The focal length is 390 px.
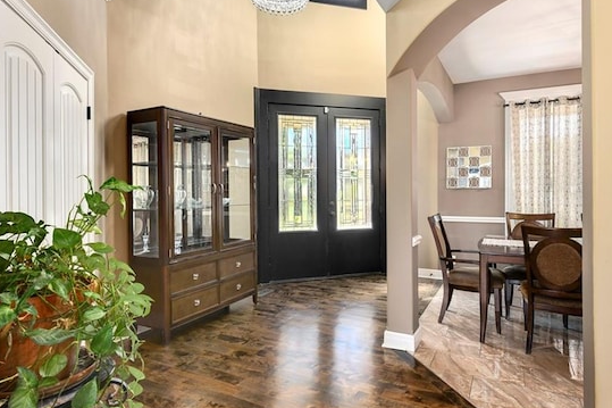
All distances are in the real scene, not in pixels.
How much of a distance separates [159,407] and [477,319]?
2.97m

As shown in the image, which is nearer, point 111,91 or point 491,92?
point 111,91

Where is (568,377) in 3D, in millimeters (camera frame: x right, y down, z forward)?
(1778, 1174, 2649)

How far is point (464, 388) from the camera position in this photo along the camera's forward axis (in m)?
2.54

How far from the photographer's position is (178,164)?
354cm

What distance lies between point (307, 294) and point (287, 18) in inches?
145

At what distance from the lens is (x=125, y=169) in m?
3.47

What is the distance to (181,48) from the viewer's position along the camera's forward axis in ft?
13.2

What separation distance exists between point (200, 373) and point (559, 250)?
2690 mm

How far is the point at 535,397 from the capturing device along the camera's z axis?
7.93 ft

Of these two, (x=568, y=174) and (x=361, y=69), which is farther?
(x=361, y=69)

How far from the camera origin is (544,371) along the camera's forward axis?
276 cm

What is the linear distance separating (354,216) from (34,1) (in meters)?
4.45

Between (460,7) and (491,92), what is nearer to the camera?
(460,7)

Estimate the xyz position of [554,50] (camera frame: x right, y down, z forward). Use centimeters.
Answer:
(271, -167, 412)

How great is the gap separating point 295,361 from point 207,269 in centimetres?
128

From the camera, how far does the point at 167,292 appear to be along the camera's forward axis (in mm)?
3311

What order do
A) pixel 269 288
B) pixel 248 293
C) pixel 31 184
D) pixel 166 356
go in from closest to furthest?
pixel 31 184 < pixel 166 356 < pixel 248 293 < pixel 269 288

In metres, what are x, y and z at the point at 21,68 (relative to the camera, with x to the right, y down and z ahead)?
(-1.32, -0.63, 1.81)

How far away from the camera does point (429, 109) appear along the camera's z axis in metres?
5.54

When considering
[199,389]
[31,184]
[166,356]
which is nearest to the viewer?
[31,184]

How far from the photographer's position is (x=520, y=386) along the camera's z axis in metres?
2.54

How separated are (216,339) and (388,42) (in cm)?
281
